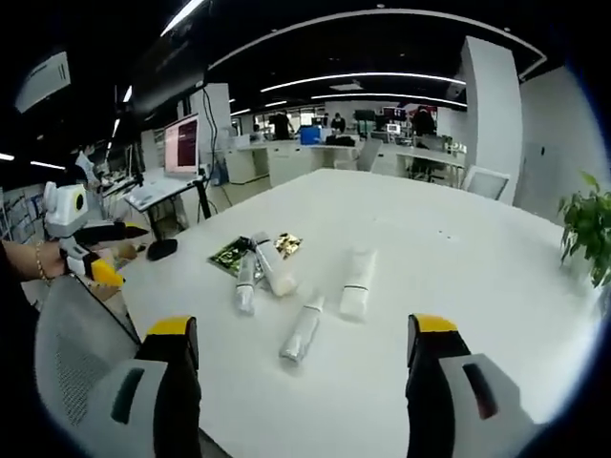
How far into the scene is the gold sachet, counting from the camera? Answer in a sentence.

The camera's distance to the gold sachet comes out to 0.453 metres.

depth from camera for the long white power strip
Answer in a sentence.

I can't spot any long white power strip.

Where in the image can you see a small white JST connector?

I can't find the small white JST connector in this picture.

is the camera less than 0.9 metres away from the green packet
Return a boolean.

True

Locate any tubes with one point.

(245, 283)

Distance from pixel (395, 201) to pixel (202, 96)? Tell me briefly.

Straight-line distance, pixel (202, 96) to pixel (395, 201): 4.776 metres.

